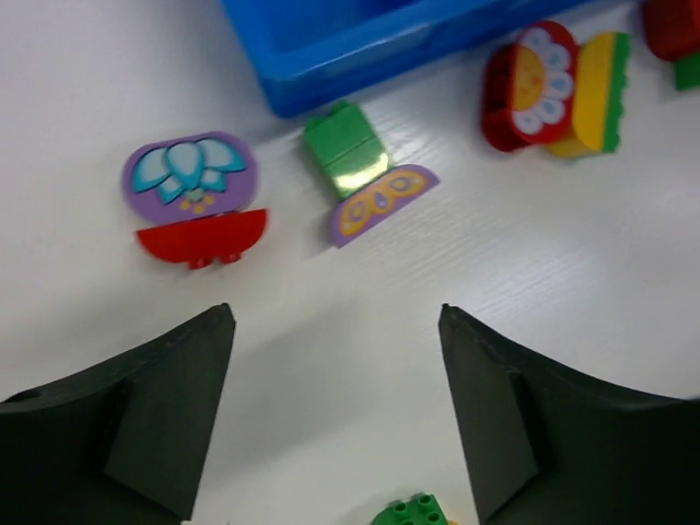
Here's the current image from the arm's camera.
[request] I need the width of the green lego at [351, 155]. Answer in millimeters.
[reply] Just about 32 millimeters.
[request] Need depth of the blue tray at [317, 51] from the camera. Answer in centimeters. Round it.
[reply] Roughly 15 centimeters.
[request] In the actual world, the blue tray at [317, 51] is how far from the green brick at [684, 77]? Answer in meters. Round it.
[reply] My estimate is 0.25 meters.
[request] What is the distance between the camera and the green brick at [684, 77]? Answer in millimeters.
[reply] Approximately 263 millimeters.
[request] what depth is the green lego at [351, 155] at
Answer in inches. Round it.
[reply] The depth is 8 inches.
